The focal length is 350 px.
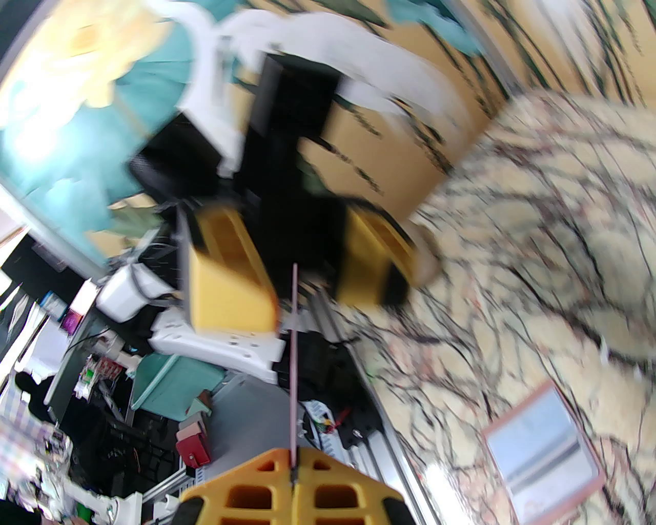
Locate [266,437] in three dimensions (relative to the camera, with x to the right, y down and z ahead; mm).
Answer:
(-59, 334, 608)

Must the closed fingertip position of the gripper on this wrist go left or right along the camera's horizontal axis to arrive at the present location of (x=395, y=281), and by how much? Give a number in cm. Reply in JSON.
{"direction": "right", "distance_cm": 4.4}

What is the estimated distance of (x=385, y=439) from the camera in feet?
1.367

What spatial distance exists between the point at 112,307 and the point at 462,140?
2.577 ft

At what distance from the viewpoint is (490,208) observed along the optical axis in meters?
0.514

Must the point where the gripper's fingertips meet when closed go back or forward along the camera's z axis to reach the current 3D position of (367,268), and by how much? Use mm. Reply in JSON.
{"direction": "forward", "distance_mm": 86}

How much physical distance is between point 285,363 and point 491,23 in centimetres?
82.4

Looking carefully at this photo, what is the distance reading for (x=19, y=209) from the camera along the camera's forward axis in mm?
561

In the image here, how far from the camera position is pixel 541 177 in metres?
0.446

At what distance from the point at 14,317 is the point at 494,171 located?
5.188 metres

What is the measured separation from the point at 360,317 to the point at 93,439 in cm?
258.4

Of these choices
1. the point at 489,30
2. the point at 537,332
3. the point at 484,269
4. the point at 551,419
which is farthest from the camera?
the point at 489,30

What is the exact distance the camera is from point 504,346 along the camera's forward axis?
1.194ft

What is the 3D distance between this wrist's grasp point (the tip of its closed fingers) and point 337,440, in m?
0.444

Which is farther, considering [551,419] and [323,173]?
[323,173]

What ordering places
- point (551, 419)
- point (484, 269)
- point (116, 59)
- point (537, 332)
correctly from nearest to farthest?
point (551, 419) < point (537, 332) < point (484, 269) < point (116, 59)

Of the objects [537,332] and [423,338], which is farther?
[423,338]

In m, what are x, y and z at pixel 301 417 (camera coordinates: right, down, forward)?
(0.008, 0.267, 0.564)

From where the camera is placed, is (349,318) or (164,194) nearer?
(164,194)

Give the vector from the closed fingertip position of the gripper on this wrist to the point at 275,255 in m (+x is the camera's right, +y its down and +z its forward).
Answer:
(-0.014, -0.055, 0.115)

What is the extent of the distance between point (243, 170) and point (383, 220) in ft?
0.278

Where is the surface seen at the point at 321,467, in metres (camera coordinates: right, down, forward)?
(0.006, 0.050, 0.074)

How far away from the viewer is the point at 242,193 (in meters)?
0.192

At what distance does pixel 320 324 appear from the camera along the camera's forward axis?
690mm

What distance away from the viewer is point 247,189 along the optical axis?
190 millimetres

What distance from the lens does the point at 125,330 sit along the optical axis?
44.1cm

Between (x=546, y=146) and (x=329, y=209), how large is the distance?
0.540m
